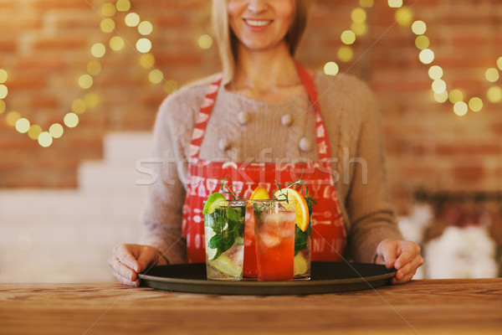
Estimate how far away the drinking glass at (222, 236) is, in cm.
90.4
